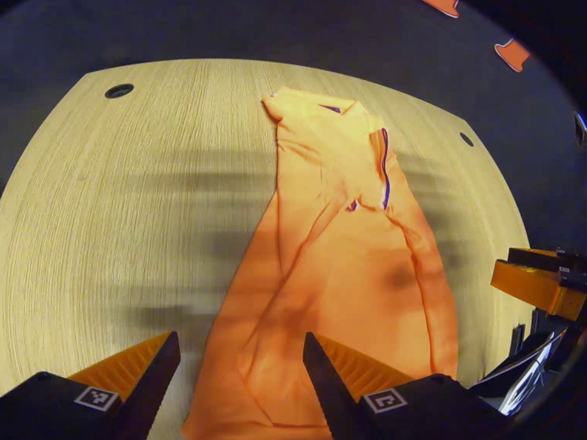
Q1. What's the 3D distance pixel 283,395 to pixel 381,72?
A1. 70.5 cm.

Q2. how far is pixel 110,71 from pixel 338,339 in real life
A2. 70.9 cm.

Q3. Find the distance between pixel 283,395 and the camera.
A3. 15.7 cm.

